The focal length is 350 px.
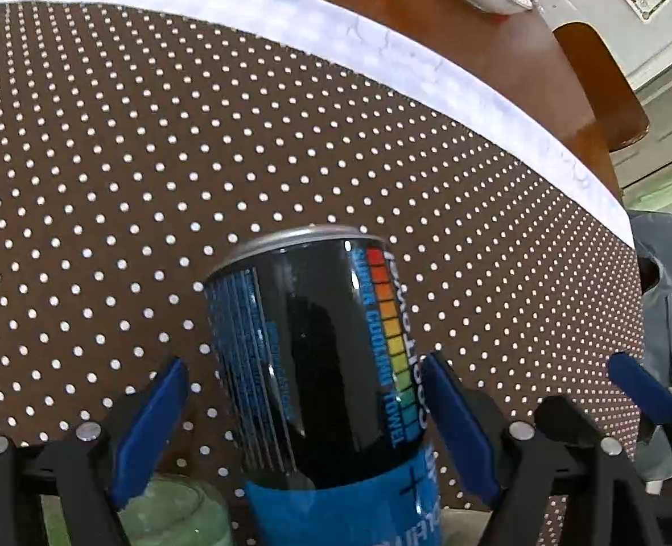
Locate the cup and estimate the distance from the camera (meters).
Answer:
[321,371], 0.084 meters

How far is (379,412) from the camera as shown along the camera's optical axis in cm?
8.4

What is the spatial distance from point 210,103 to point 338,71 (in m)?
0.09

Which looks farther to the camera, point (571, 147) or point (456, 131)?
point (571, 147)

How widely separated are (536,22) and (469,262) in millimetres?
651

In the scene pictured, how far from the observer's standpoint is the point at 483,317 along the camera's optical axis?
7.37 inches

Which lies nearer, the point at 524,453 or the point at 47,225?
the point at 524,453

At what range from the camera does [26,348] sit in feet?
0.32

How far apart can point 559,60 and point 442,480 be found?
64.8cm

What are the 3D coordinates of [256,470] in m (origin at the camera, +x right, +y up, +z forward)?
(-0.021, -0.055, 0.085)

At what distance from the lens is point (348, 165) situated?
0.18m

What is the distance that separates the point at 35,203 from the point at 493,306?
24.5cm

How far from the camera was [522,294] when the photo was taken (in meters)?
0.21

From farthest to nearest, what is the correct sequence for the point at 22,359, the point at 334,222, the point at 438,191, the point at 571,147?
the point at 571,147, the point at 438,191, the point at 334,222, the point at 22,359

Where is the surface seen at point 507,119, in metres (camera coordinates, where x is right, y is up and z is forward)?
(0.154, 0.133, 0.262)

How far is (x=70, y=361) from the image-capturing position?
0.342ft

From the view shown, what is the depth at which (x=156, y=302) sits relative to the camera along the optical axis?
0.408 ft

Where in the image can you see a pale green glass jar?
[174, 541]

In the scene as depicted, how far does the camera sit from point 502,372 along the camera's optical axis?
0.605 feet
